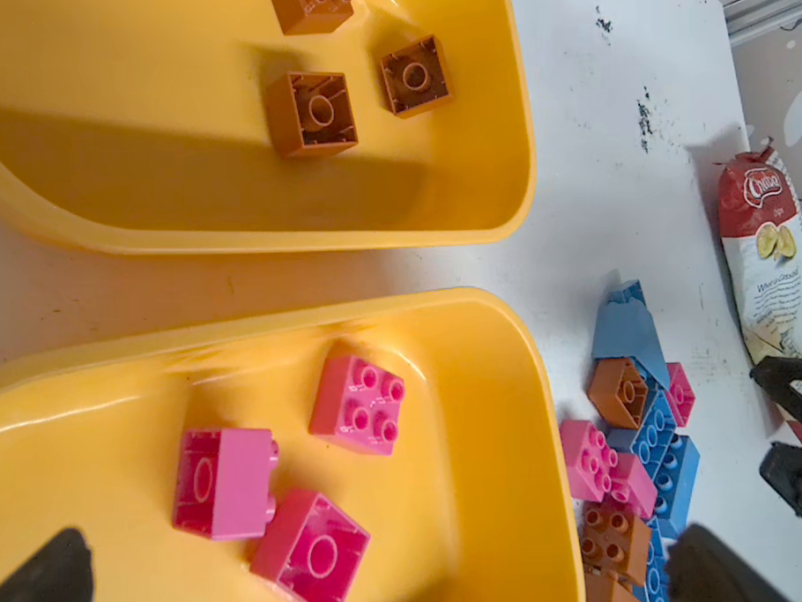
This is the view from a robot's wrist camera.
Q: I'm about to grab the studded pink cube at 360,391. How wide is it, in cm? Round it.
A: 4
